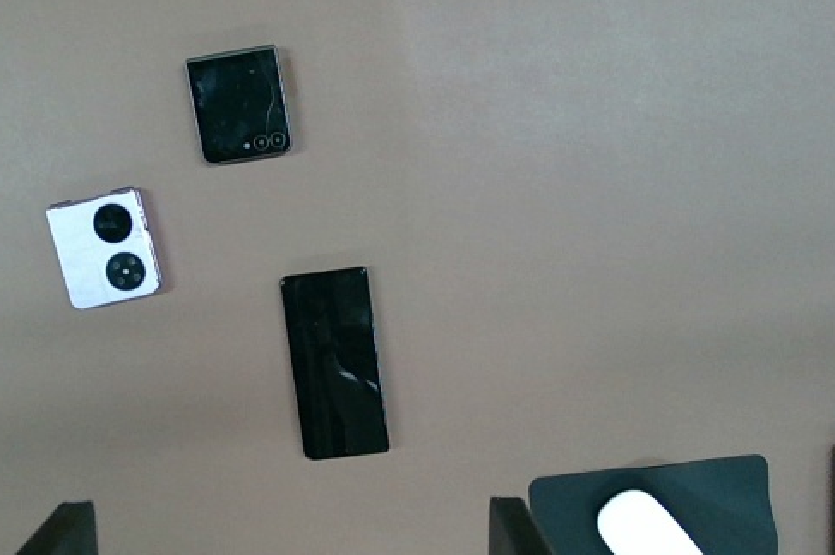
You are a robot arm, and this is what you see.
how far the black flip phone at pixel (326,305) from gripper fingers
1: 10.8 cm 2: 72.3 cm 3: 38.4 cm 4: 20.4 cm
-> 3
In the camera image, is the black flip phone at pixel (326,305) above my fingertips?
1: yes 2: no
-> 1
